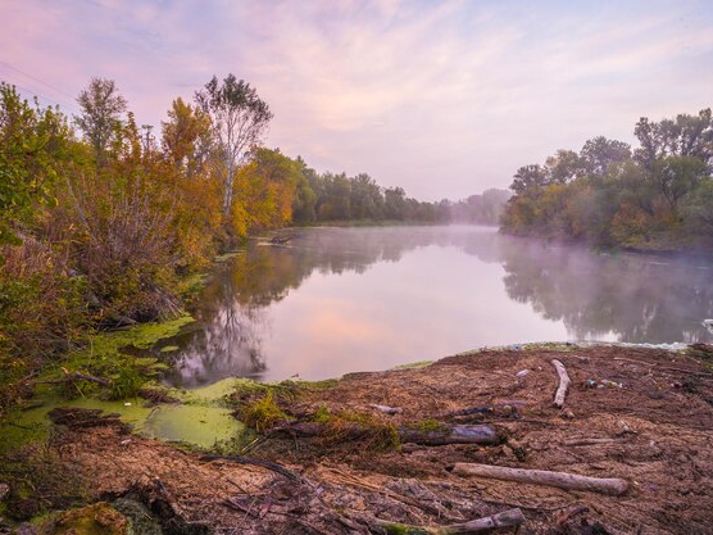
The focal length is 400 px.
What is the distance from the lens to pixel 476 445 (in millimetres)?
4978

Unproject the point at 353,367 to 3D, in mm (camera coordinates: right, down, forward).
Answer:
(-74, 2176, 8741)

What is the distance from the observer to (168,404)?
5980 mm

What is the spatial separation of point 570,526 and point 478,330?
874 centimetres

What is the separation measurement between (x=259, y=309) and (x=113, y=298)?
4495mm

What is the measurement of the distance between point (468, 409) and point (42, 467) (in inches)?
200

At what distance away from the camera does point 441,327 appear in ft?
39.6

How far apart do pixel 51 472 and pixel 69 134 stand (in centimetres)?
1835

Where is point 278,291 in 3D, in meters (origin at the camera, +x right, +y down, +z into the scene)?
(-3.02, 0.95, 15.63)

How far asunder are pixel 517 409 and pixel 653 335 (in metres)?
9.13

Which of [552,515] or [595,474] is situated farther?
[595,474]

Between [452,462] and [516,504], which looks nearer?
[516,504]

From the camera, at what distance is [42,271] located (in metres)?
5.95

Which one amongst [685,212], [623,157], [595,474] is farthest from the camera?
[623,157]

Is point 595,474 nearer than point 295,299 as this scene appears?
Yes

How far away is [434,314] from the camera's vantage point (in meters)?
13.4

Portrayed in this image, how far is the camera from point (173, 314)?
35.8ft

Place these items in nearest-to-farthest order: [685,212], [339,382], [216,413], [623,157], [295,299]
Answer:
[216,413] < [339,382] < [295,299] < [685,212] < [623,157]

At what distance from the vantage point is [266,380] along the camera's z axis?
773cm

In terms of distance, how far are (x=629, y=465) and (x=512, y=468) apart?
4.94ft

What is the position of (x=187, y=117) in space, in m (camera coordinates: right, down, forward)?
(-8.96, -7.96, 21.30)

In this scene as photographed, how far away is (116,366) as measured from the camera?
23.2 ft

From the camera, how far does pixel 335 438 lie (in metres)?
4.88
